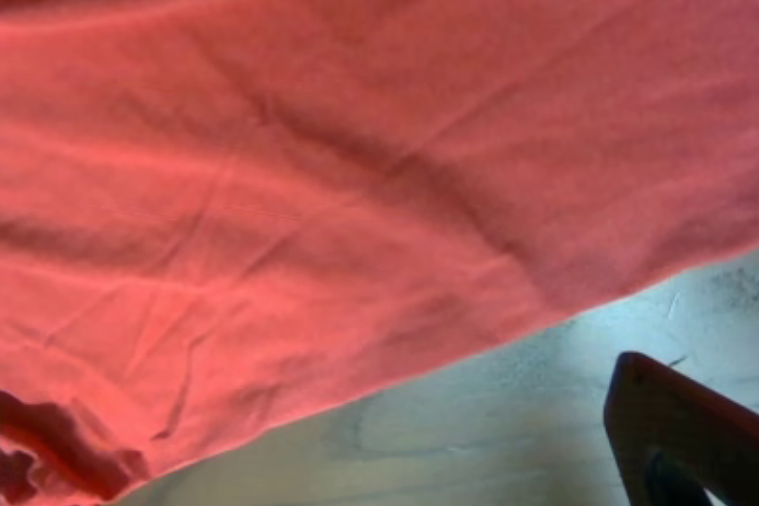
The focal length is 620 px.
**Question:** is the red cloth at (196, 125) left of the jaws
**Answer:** Yes

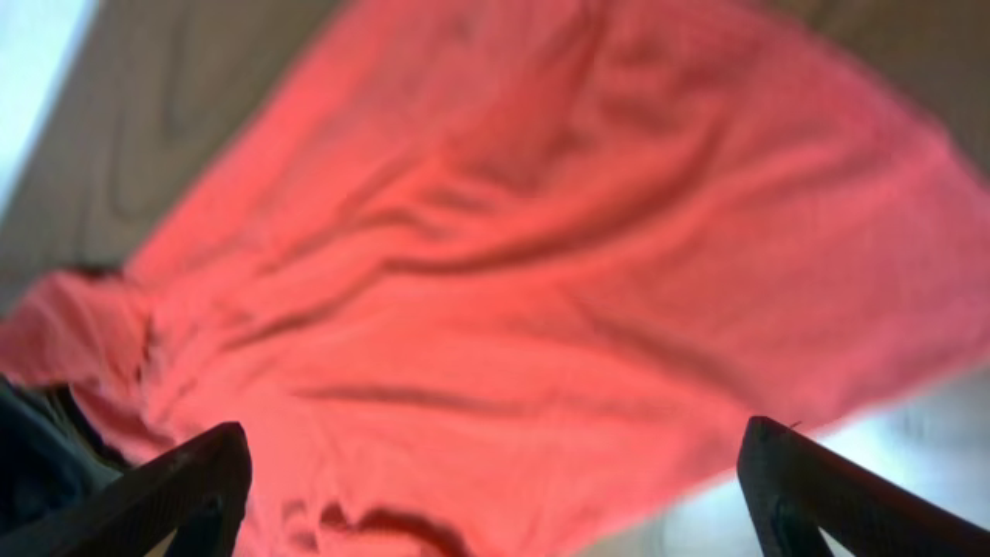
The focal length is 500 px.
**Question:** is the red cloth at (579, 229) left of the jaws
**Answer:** No

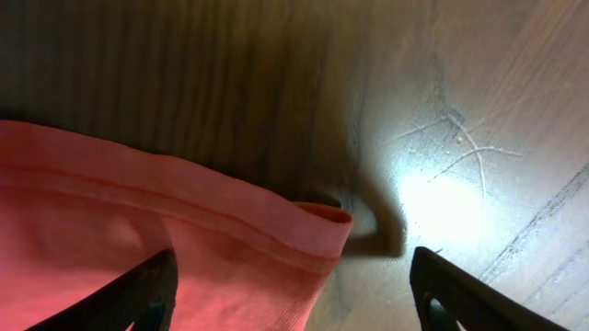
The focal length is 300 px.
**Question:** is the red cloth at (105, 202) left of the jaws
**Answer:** Yes

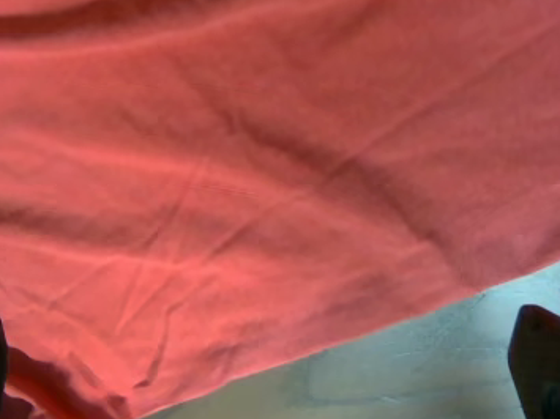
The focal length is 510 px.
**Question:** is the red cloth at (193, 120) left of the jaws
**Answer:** Yes

